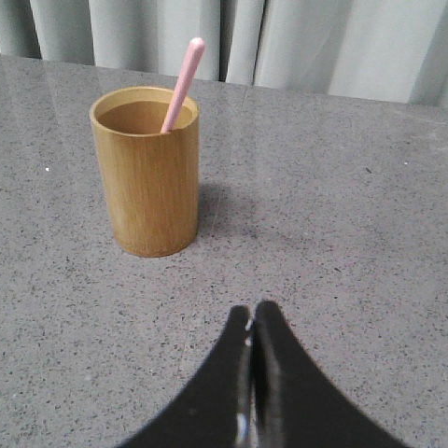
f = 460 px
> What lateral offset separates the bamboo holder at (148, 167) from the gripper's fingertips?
The left-right offset of the bamboo holder with respect to the end effector is 83 mm to the left.
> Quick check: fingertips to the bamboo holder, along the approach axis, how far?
The approach depth from the fingertips to the bamboo holder is about 238 mm.
